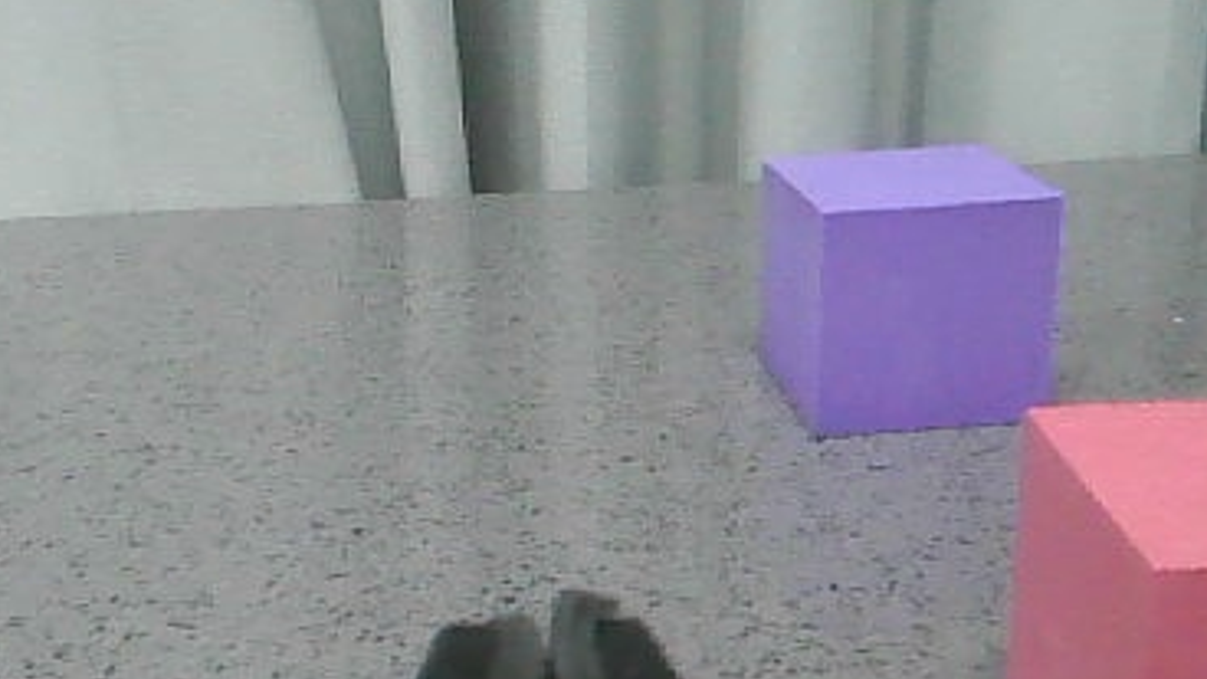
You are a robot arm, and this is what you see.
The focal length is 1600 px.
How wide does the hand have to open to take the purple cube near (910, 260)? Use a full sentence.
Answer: The width across the purple cube near (910, 260) works out to 7.8 cm.
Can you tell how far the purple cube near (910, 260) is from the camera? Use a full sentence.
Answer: The camera sees the purple cube near (910, 260) at a depth of 39.6 cm.
